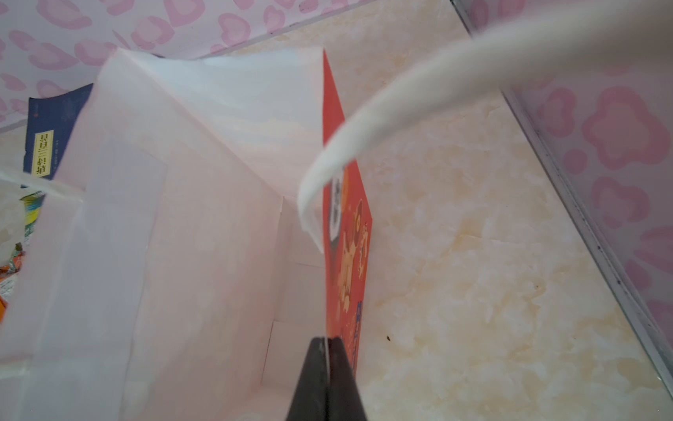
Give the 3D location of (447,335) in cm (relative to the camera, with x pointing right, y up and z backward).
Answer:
(12.7, -13.4, -31.6)

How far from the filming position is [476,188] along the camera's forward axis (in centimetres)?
35.9

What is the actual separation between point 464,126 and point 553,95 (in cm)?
12.9

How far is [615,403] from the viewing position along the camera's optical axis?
28.5cm

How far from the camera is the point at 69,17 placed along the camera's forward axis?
1.290 feet

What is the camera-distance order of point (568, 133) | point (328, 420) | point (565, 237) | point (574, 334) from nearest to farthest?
point (328, 420) → point (574, 334) → point (565, 237) → point (568, 133)

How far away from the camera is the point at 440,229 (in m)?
0.350

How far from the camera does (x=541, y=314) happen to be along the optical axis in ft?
1.026

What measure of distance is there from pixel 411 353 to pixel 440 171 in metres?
0.219

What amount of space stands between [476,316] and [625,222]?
8.59 inches

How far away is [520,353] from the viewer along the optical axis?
11.99 inches

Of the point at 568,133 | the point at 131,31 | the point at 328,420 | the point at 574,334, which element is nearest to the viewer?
the point at 328,420

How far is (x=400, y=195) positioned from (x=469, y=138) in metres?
0.126

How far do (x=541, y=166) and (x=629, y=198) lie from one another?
3.63 inches

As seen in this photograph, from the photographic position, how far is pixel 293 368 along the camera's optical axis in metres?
0.304

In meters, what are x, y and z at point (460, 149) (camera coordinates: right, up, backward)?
(0.172, 0.080, -0.377)

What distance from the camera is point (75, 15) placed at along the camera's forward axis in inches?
15.45

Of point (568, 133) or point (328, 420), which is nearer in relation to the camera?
point (328, 420)

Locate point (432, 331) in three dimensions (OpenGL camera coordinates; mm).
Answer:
(110, -132, -319)

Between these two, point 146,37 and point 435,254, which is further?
point 146,37

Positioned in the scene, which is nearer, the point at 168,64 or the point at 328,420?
the point at 328,420

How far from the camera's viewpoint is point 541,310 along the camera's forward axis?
31.4 centimetres

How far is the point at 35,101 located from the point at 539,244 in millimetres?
865
